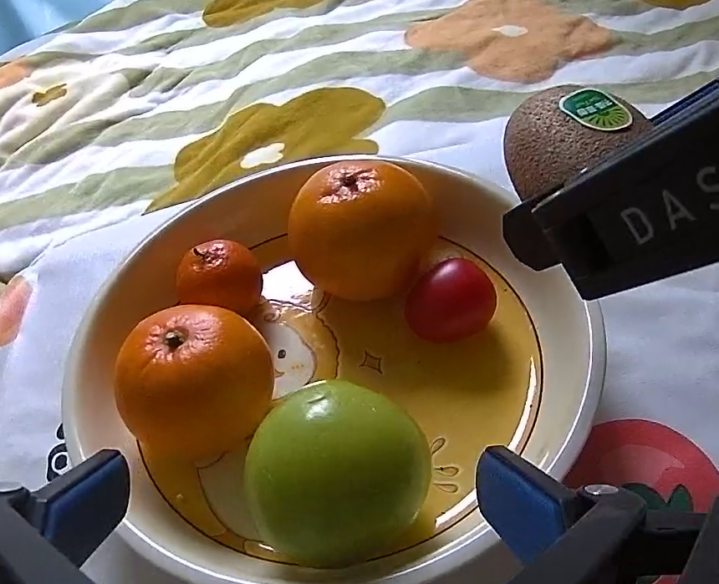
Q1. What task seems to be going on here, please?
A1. Grippers seem to be handling or sorting items on and around a plate.

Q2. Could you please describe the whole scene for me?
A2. A round plate with a cartoon design holds three orange citrus fruits, a round green fruit and a small shiny red one. A brown fruit with a green sticker sits just beyond the plate, next to a dark device with lettering on it. Behind them is a cloth with flowers and wavy stripes, and two gripper fingers show at the bottom.

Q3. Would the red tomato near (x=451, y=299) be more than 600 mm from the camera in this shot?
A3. Nope

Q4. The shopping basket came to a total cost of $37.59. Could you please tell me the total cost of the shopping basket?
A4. The total cost was $37.59.

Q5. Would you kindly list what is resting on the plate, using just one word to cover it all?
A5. Fruit

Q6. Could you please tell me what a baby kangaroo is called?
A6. A joey

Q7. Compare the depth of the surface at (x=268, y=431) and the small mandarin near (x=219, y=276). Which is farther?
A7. The small mandarin near (x=219, y=276) is farther.

